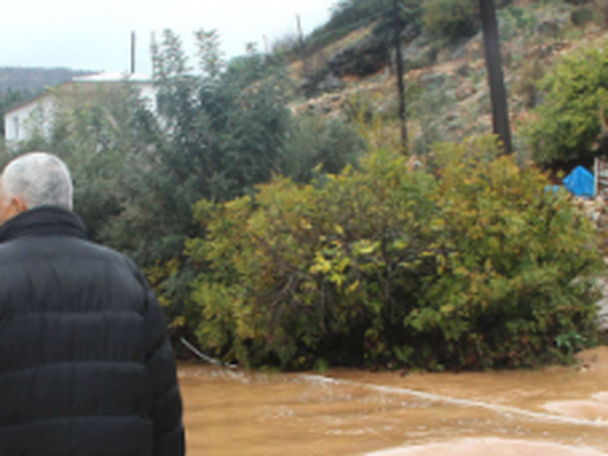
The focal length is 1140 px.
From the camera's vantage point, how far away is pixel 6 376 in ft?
9.78

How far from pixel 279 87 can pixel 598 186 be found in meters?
12.7

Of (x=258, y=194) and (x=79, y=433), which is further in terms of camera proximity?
(x=258, y=194)

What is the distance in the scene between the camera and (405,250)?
1549 cm

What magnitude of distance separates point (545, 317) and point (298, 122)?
5.79 m

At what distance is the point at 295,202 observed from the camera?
51.3 feet

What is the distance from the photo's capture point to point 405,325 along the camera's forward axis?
50.5 ft

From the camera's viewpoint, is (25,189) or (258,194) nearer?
(25,189)

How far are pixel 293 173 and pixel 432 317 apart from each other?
4.16 metres

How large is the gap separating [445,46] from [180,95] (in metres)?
38.4

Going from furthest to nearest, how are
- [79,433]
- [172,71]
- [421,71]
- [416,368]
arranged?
[421,71] → [172,71] → [416,368] → [79,433]

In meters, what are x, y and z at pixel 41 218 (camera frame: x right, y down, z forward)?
(-0.74, -0.03, 3.20)

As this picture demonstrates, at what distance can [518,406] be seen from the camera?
39.4 feet

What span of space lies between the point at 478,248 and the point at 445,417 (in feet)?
15.0

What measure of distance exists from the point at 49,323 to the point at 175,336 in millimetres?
14833

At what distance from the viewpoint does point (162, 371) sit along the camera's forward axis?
3.18 m

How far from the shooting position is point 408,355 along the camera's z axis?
1552 cm

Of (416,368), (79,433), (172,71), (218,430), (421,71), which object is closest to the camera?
(79,433)

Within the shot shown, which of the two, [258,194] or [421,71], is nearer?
[258,194]

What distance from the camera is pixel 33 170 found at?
3.28m

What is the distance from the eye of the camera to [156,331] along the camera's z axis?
3208 mm

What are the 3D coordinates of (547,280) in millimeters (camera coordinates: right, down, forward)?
(3169, 703, 15269)

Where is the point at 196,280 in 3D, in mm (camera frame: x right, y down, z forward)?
(-1619, 790, 17120)
